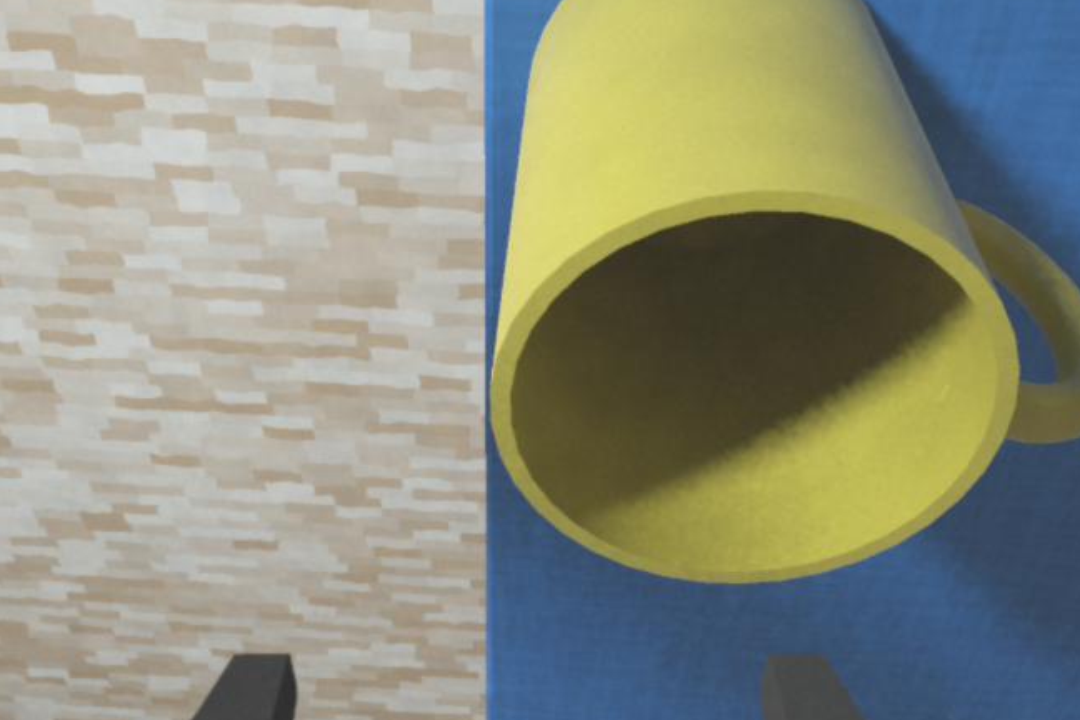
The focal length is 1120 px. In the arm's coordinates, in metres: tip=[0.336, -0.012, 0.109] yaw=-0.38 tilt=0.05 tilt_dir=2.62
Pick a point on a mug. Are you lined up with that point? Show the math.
Mug: pixel (757, 322)
Spot straight below the gripper: (565, 114)
Error right in the picture ~ 0.042 m
Error up in the picture ~ -0.032 m
Picture right, in the arm's axes = (cos(yaw), sin(yaw)) = (cos(-0.38), sin(-0.38)) = (0.929, -0.371)
Picture up, in the arm's axes = (-sin(yaw), cos(yaw)) = (0.371, 0.929)
Move = error right * picture right + error up * picture up = 0.042 * (0.929, -0.371) + (-0.032) * (0.371, 0.929) = (0.027, -0.045) m
Target = tip + move = (0.336, -0.012) + (0.027, -0.045) = (0.363, -0.057) m
Distance to move = sqrt(0.027**2 + (-0.045)**2) = 0.052 m
Lined up (within 0.02 m)? 0.052 >= 0.02, so no
